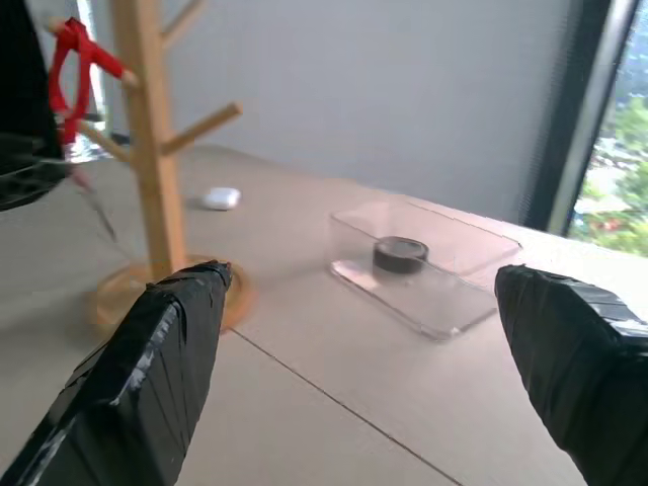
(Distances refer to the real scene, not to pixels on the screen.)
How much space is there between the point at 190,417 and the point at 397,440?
192 mm

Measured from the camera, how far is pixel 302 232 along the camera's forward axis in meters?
0.507

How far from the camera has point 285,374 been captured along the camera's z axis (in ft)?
0.919

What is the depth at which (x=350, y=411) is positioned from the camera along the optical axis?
0.830 feet

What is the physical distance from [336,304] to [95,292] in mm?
222

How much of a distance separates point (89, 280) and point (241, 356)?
0.627ft

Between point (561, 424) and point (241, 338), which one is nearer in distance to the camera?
point (561, 424)

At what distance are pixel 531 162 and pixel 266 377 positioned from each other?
2.192 ft

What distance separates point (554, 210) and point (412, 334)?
22.27 inches

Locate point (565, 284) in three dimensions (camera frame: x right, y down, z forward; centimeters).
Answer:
(4.9, 0.8, 7.8)

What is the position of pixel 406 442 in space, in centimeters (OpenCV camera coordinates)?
(5.2, 11.7, 23.2)

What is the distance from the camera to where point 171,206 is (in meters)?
0.283

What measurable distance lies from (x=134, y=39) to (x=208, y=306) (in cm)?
21.8

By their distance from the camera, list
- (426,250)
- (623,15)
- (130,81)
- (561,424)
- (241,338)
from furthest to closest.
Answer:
1. (623,15)
2. (426,250)
3. (241,338)
4. (130,81)
5. (561,424)

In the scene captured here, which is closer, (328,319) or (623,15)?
(328,319)

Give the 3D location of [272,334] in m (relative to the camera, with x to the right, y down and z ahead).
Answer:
(-0.036, 0.073, 0.318)

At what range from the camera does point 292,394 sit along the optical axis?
0.264 meters

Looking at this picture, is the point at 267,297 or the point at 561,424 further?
the point at 267,297

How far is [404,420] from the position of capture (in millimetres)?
246

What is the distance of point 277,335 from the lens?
0.318 meters

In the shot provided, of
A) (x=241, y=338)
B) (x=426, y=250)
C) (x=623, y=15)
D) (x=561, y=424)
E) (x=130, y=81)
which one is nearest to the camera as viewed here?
(x=561, y=424)

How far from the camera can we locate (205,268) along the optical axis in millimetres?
95

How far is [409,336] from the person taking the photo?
32.3 centimetres
